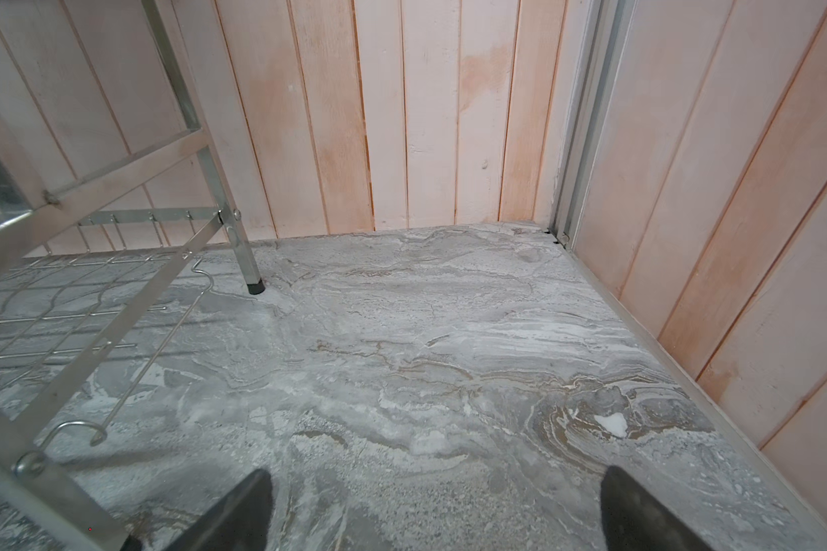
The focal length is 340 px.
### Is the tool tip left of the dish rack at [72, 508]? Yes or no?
no

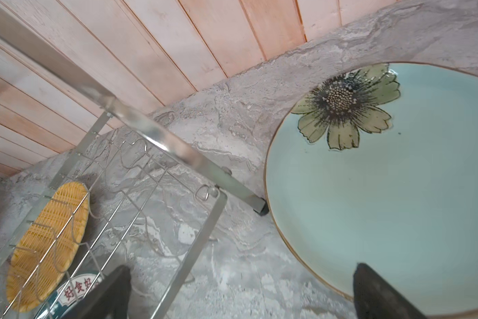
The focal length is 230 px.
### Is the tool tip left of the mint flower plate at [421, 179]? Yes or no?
yes

